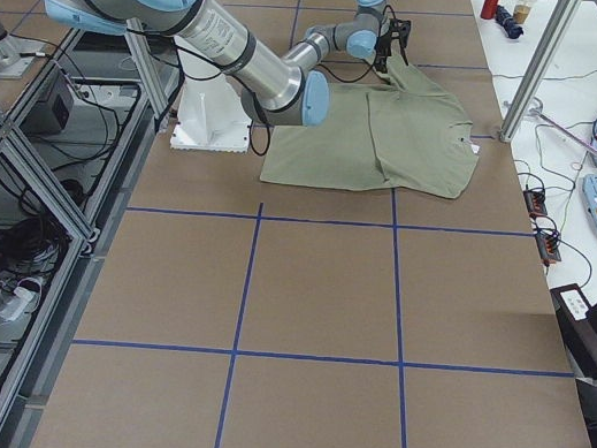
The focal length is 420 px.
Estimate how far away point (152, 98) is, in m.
1.376
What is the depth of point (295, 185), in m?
1.317
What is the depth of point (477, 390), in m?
0.972
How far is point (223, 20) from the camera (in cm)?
69.9
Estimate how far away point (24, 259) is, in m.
1.960
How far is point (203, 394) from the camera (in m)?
0.965
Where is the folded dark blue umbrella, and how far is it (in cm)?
(504, 17), 203.1 cm
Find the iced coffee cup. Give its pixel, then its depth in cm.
(522, 5), 203.6 cm
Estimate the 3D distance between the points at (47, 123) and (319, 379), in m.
2.334
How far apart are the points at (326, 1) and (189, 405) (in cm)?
181.7
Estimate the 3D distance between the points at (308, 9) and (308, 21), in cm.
10.1
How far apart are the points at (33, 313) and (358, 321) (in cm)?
155.3
